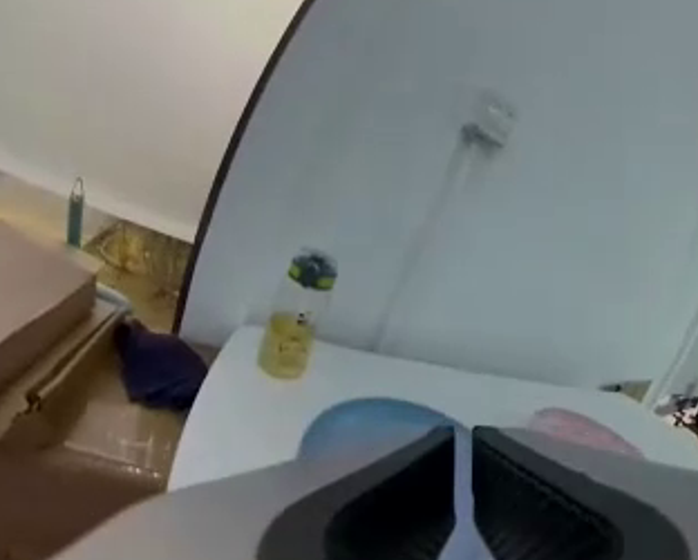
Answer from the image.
> Camera-to-blue plate at [368, 428] range?
A) 37.7 cm B) 64.5 cm
A
> Which is further off, the point at [193, 395] or the point at [193, 45]?
A) the point at [193, 45] B) the point at [193, 395]
A
> How far would I have to move to get from the point at [455, 182] to the blue plate at [368, 428] in a straight line?
A) 44.6 cm B) 78.2 cm C) 25.4 cm D) 14.5 cm
A
> How much extra distance from the camera does the point at [455, 182] have compared with the point at [372, 393]?
A) 7.9 cm B) 14.0 cm C) 4.5 cm D) 2.5 cm
A
> What depth would a depth sensor at the camera report for the point at [175, 332]?
A) 56.4 cm B) 28.5 cm C) 111.5 cm D) 14.4 cm
A
> For this image, determine the depth of the point at [504, 148].
A) 58.4 cm B) 27.9 cm C) 254.4 cm D) 121.8 cm
A
> What is the depth value of the point at [672, 341]?
A) 119.2 cm B) 36.9 cm C) 66.3 cm D) 214.4 cm
A
